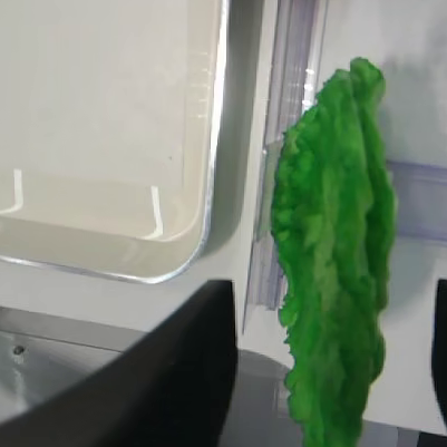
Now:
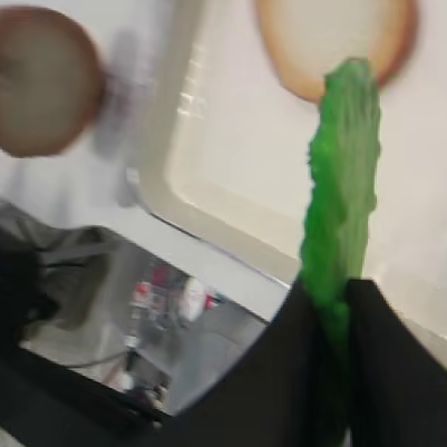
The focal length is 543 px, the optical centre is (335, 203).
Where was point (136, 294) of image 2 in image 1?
out of view
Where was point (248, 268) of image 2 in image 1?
out of view
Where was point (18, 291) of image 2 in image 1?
out of view
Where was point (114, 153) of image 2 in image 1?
out of view
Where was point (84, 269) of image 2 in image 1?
out of view
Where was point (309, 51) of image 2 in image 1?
out of view
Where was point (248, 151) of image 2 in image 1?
out of view
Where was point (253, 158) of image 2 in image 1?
out of view
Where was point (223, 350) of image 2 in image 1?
out of view
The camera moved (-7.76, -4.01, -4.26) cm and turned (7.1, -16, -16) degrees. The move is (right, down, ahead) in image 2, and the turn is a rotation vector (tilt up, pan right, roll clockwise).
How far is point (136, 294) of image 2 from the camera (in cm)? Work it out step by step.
Same point in image 1: out of view, so can't triangulate
Depth by eye ≈ 110.3 cm
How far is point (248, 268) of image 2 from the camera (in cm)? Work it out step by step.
Same point in image 1: out of view, so can't triangulate
Depth by eye ≈ 34.2 cm
